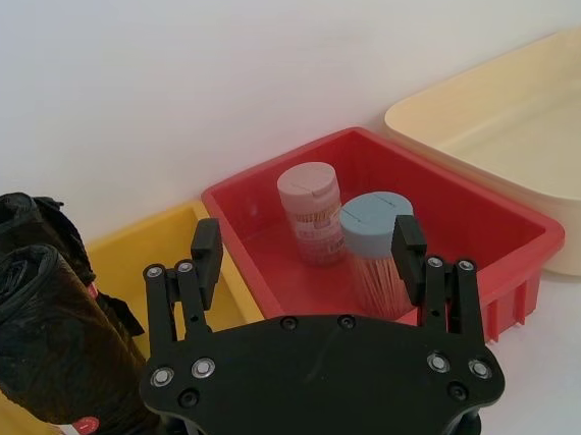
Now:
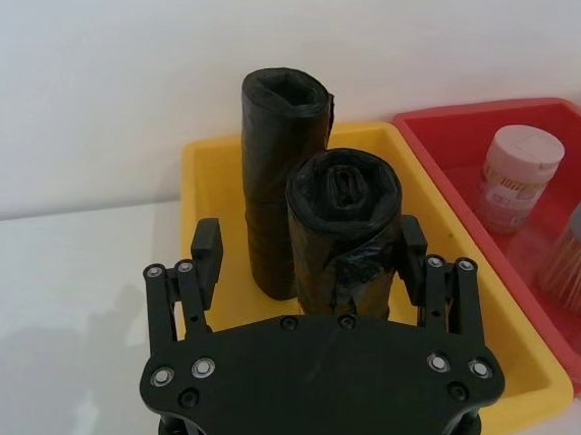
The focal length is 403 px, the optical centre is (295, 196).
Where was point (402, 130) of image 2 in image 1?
[207, 205]
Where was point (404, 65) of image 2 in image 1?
[186, 147]
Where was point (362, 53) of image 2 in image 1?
[140, 150]
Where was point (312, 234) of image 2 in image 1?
moved
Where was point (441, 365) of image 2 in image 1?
on the gripper
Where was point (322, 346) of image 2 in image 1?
on the gripper
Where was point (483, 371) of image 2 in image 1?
on the gripper
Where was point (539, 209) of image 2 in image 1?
hidden
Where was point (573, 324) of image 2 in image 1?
hidden
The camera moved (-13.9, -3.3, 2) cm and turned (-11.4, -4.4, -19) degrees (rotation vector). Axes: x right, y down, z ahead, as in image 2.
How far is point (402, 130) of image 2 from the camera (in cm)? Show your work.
In image 1: (207, 205)
Lens distortion: small
Corrected for the turn = (207, 205) rotated by (11.4, 4.4, 19) degrees = (252, 101)
Disparity in x = 252 - 402 = -150 px
Pixels from centre = 252 - 295 = -43 px
Depth = (focal length · move right - pixels from centre · move ahead) / disparity = (403 · (-13.9) - (-43) · 2) / (-150) = (-5601.7 - (-86)) / (-150) = -5515.7 / (-150) = 36.8 cm
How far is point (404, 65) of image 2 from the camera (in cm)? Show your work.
In image 1: (186, 147)
Lens distortion: small
Corrected for the turn = (186, 147) rotated by (11.4, 4.4, 19) degrees = (249, 36)
Disparity in x = 249 - 404 = -155 px
Pixels from centre = 249 - 295 = -46 px
Depth = (focal length · move right - pixels from centre · move ahead) / disparity = (403 · (-13.9) - (-46) · 2) / (-155) = (-5601.7 - (-92)) / (-155) = -5509.7 / (-155) = 35.5 cm
